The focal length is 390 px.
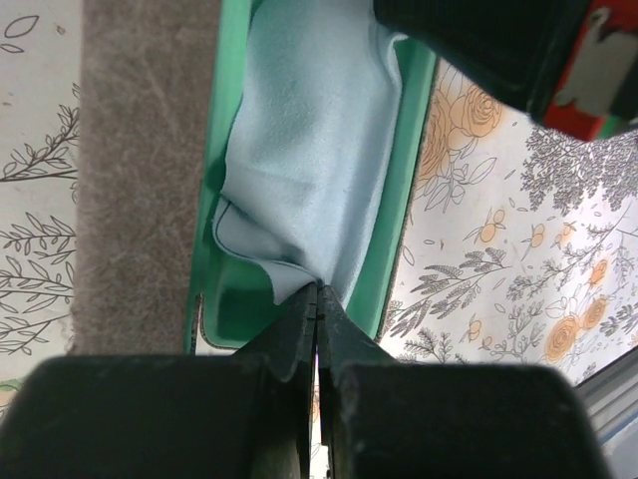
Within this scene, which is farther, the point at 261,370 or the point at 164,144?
the point at 164,144

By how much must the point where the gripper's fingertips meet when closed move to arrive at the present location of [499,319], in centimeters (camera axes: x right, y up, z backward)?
(11.6, -2.9, -9.6)

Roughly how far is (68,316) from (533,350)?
0.938ft

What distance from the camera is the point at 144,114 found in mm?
111

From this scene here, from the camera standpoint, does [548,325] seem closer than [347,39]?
No

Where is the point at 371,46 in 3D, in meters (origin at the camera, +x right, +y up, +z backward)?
(0.016, 0.060, -0.118)

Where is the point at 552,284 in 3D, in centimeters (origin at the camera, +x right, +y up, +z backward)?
(15.8, -2.8, -26.3)

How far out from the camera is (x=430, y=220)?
190 mm

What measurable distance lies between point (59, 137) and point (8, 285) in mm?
48

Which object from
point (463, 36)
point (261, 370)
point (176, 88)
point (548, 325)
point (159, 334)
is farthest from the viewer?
point (548, 325)

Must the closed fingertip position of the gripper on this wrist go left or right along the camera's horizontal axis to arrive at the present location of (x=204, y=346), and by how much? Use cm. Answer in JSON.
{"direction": "left", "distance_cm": 4.3}

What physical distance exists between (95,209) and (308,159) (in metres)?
0.067

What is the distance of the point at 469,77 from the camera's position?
83mm

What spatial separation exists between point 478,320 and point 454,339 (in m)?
0.021

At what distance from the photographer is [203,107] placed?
0.370 feet

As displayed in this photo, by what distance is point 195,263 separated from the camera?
0.432 feet

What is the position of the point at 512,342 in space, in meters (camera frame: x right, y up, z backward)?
(0.130, -0.067, -0.261)

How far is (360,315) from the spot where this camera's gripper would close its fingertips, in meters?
0.020

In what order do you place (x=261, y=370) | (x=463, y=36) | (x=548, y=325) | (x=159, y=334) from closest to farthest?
(x=261, y=370) → (x=463, y=36) → (x=159, y=334) → (x=548, y=325)

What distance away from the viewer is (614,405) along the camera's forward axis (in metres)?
0.388

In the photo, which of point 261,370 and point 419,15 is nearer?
point 261,370

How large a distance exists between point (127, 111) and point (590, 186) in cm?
26.9

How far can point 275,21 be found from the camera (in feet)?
0.378

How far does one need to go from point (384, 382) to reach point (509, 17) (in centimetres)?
8.0

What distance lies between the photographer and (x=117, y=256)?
0.402ft

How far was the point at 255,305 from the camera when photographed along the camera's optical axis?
0.147 meters

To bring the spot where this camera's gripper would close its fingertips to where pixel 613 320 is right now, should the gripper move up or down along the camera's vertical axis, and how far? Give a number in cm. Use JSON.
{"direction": "down", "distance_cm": 4.7}
